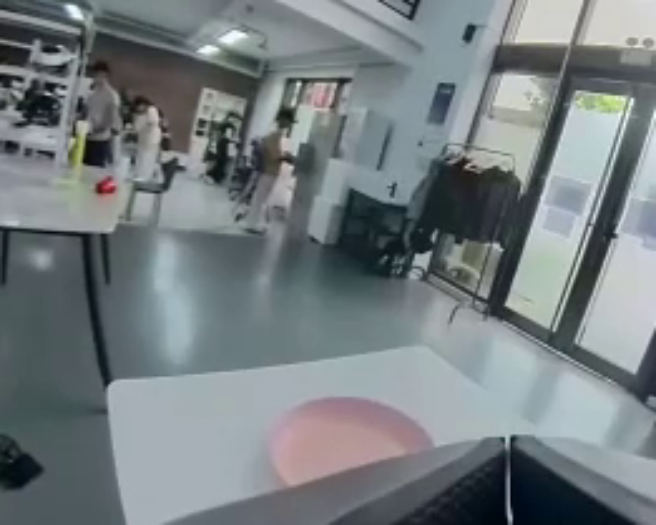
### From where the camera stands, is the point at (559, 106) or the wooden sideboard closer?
not in frame

### What is the distance between the camera and the point at (335, 312)?
3.01m

### What's the depth of the point at (295, 342) in this frame?
2.49m

### In terms of distance to the camera, which is greater: the point at (481, 292) or the pink plate?
the point at (481, 292)

